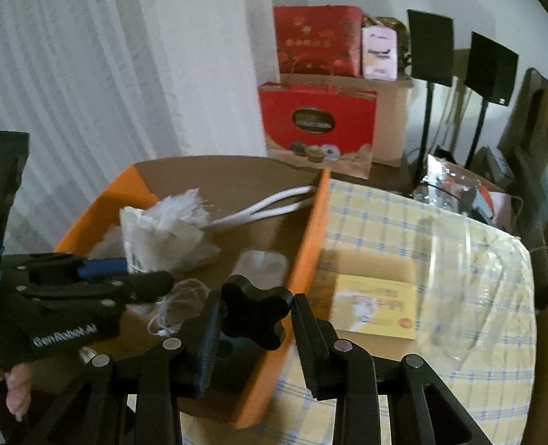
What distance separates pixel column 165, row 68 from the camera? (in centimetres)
approximately 29.8 cm
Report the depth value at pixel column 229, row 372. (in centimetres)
approximately 19.2 cm
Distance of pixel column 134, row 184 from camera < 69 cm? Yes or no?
yes
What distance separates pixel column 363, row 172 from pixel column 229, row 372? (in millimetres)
approximately 606 mm
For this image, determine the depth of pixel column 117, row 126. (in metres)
approximately 0.347 m
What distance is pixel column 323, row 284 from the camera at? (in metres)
approximately 0.259 m
